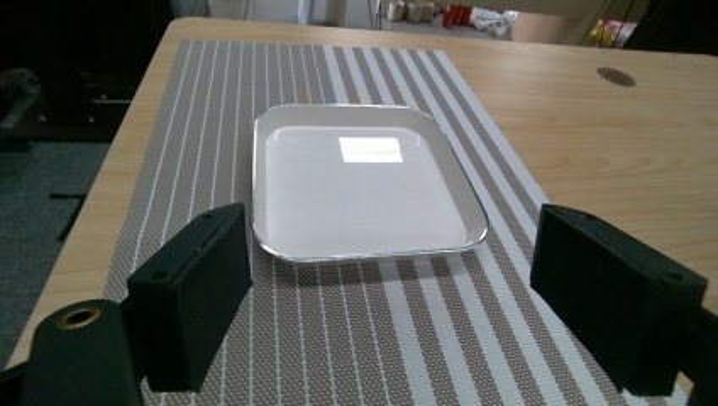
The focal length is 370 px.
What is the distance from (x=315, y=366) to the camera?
18.2 cm

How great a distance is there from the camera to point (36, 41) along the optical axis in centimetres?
104.3

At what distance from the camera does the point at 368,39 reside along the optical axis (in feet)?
1.461

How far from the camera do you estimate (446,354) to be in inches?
7.69

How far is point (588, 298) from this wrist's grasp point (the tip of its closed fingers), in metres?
0.055

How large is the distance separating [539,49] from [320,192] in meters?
0.415

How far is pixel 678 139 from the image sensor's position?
0.385 meters

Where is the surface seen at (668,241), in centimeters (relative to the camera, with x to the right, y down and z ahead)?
(23.5, 2.9, 27.8)

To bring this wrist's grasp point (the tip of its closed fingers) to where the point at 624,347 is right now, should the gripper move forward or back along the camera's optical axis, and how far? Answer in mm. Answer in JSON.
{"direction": "back", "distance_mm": 45}

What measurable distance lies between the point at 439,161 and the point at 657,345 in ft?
0.797

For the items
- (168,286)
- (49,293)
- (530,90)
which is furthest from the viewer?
(530,90)

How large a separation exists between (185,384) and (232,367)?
0.403 feet

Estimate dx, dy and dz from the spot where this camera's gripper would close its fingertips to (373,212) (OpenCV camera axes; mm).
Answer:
(0, -1, 143)

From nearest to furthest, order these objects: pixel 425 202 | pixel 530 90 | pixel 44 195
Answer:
pixel 425 202, pixel 530 90, pixel 44 195

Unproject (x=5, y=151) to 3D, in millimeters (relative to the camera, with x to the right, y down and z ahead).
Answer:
(-1064, -157, 1100)

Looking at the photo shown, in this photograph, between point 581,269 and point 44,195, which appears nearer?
point 581,269

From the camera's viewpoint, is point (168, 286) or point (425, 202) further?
point (425, 202)

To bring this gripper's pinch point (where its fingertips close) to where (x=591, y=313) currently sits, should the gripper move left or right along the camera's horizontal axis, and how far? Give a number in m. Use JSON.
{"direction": "right", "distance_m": 0.039}

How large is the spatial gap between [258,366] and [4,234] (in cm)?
112.3

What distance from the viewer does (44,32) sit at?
1037 millimetres

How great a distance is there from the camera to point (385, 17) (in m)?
2.161

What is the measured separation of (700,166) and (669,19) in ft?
3.476

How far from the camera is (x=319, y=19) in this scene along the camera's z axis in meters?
1.807

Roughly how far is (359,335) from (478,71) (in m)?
0.350

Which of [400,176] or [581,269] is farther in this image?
[400,176]

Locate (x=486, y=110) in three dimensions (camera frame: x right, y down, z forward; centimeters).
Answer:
(12.9, -9.4, 37.1)

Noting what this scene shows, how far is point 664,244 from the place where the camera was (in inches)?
10.81
